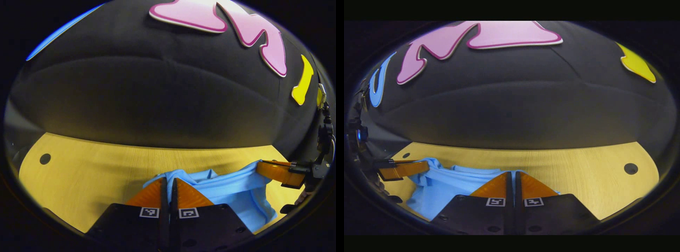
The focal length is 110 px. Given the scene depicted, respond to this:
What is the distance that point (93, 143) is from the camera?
26.8 cm

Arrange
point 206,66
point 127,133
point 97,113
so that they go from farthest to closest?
point 127,133
point 97,113
point 206,66

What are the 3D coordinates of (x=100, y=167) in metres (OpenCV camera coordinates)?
(-0.155, 0.104, 0.205)

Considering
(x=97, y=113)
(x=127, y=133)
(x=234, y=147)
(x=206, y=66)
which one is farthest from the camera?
(x=234, y=147)

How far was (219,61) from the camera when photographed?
0.450 feet

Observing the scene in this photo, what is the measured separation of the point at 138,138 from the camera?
24.5 centimetres

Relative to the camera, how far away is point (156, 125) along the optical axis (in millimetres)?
221

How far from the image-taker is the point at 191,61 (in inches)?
5.43

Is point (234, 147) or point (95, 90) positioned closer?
point (95, 90)

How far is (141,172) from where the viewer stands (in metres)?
0.220

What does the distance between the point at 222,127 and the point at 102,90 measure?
260 mm

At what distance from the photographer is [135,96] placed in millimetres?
172

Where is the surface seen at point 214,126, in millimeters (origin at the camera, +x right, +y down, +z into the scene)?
(103, 0, 237)

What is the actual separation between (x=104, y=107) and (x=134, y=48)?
0.408 feet

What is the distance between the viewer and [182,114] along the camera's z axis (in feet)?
0.681

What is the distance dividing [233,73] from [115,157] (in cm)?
32.0

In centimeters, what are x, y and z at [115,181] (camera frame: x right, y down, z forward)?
(-10.8, 12.5, 18.4)

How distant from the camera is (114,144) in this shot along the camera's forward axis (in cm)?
28.3

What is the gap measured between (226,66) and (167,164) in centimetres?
25.8

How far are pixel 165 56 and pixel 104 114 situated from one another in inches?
6.11

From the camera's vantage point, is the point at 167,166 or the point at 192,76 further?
the point at 167,166

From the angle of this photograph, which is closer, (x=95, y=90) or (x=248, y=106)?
(x=95, y=90)

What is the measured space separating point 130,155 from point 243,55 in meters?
0.344
